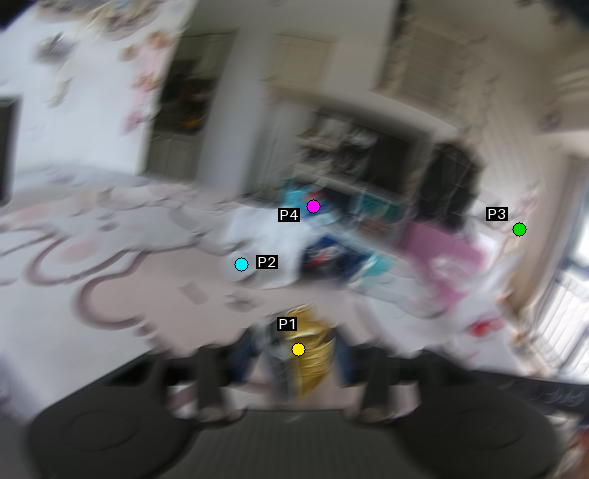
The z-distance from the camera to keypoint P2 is 30.1cm.
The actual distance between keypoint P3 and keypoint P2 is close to 249.6cm.
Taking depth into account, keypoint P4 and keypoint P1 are 37.4cm apart.
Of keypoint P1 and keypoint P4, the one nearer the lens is keypoint P1.
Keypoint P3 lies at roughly 175.6cm from the camera.
